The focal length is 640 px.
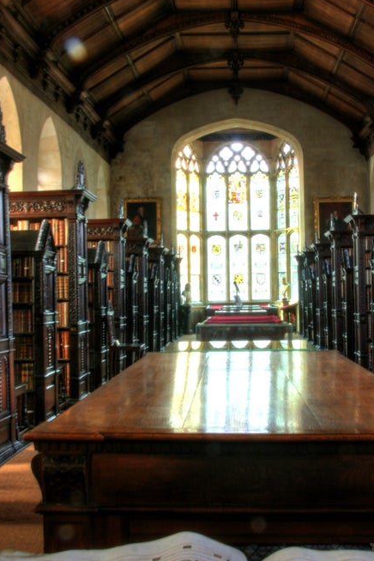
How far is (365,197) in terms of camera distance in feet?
56.4

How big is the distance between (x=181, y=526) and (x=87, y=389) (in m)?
6.07

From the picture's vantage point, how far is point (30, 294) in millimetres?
6147

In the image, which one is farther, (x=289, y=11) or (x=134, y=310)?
(x=289, y=11)

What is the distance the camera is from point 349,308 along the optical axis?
9.33m

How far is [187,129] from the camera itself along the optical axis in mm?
18083

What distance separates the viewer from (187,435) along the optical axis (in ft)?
5.76

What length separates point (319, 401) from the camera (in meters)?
2.20

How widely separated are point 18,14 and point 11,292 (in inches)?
255

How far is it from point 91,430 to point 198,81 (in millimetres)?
17301

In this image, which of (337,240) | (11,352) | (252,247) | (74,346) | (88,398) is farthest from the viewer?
(252,247)

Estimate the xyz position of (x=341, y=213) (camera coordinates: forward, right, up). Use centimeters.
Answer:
(1720, 424, 184)

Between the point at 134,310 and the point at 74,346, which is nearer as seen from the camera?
the point at 74,346

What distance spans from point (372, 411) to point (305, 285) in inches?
517

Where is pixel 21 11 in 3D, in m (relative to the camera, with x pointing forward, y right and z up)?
(10.45, -2.64, 4.32)

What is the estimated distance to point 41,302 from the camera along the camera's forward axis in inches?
238

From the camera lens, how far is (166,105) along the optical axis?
1815 cm

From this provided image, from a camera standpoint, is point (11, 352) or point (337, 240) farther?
point (337, 240)

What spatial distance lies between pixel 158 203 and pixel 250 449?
16402 mm

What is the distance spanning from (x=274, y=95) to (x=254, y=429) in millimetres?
17350

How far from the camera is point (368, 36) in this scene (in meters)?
12.6

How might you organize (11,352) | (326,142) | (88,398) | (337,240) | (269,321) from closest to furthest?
(88,398) → (11,352) → (337,240) → (269,321) → (326,142)

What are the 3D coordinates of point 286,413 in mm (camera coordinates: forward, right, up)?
(2003, 316, -419)
